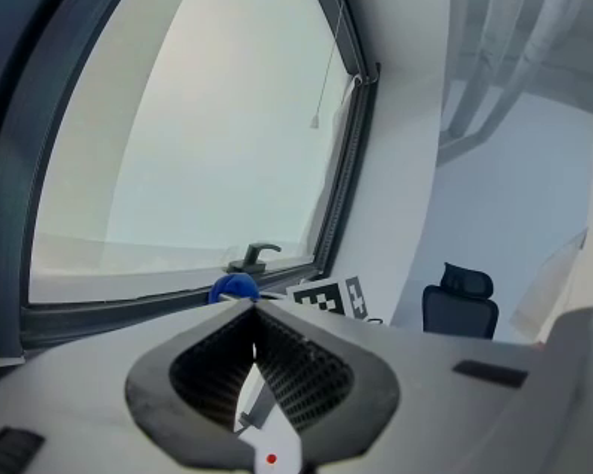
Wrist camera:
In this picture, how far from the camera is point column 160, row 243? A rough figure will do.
Around 0.29 metres.
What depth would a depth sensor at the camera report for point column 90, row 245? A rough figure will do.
0.19 metres or so.
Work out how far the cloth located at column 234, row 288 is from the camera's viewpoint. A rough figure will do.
It's 0.32 metres away.
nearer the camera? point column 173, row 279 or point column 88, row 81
Point column 88, row 81 sits closer.
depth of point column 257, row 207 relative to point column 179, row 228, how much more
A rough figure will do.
0.17 metres, approximately.
